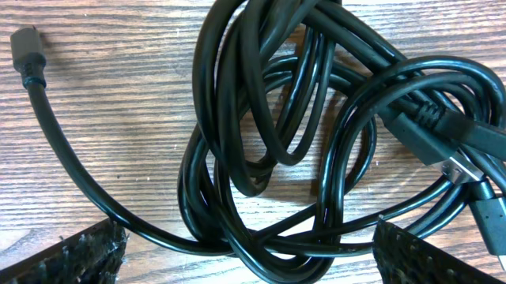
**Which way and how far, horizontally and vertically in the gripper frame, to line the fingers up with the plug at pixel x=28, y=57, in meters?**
left 0.090 and up 0.058

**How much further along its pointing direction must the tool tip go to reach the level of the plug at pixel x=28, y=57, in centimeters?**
3.6

